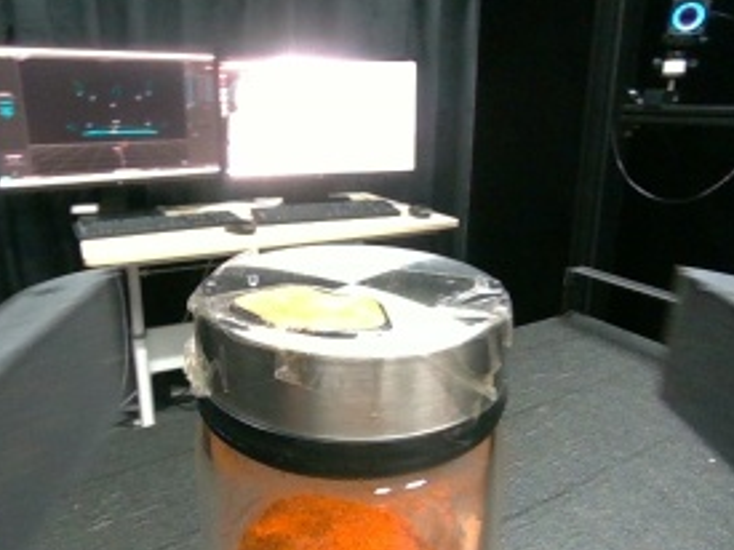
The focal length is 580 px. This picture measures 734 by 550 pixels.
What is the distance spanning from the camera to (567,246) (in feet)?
4.727

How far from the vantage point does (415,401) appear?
0.251 ft

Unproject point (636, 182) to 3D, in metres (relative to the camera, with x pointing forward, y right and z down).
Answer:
(1.344, 0.610, -0.210)

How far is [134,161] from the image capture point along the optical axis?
6.260 ft

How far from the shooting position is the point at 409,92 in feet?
6.303

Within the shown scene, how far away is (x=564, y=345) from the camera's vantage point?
329 millimetres

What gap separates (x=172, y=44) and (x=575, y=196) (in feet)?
4.724

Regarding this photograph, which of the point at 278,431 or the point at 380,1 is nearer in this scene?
the point at 278,431

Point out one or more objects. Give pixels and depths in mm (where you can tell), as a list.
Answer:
- keyboard desk (262, 220)
- jar (350, 393): 75 mm

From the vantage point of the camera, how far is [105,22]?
1864 millimetres

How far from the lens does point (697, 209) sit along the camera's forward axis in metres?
1.238

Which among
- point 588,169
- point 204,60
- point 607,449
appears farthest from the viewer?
point 204,60

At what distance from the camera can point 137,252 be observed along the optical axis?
140.8 cm

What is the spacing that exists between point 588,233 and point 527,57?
1.548 feet

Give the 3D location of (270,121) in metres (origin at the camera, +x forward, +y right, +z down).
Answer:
(1.845, -0.312, -0.496)

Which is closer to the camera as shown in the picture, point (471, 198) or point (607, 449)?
point (607, 449)

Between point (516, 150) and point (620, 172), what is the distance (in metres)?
0.290

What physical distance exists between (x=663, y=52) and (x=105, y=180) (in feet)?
5.280
